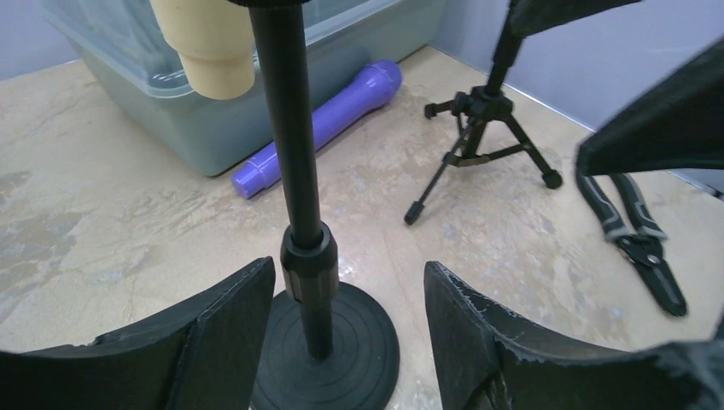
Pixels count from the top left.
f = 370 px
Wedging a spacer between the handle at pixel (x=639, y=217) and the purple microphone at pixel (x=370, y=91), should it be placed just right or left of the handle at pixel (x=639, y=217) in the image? Left.
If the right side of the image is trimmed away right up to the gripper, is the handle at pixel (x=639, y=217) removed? Yes.
